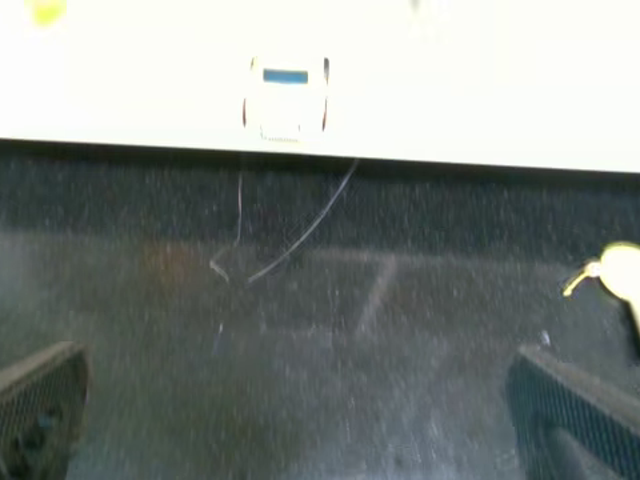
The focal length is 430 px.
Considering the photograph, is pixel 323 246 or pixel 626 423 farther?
pixel 323 246

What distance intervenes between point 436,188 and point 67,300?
35.8 cm

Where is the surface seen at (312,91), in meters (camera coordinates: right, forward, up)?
(-0.006, 0.294, 0.101)

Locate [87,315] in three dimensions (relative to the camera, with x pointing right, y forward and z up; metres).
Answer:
(-0.193, 0.338, -0.063)

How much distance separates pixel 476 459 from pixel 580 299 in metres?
0.17

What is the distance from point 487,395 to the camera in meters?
0.34

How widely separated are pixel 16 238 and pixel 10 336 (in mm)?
98

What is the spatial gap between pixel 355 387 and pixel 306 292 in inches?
3.39

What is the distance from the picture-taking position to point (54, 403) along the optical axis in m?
0.08

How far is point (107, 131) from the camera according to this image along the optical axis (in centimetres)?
32.1

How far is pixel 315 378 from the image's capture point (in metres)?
0.33

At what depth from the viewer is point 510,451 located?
1.042ft

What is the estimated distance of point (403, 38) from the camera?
0.40 metres

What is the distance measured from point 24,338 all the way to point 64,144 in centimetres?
21.5

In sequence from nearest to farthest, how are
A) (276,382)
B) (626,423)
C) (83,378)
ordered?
(626,423), (83,378), (276,382)

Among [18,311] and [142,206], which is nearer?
[18,311]

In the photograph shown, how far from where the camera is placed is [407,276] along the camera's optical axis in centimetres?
38.7

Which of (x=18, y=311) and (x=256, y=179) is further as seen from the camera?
(x=256, y=179)

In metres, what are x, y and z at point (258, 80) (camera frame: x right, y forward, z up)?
(-0.042, 0.287, 0.107)

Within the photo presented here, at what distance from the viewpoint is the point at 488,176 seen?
1.510 ft

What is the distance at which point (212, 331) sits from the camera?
342mm

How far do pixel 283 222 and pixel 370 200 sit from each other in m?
0.09

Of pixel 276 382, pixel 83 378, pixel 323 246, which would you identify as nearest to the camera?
pixel 83 378
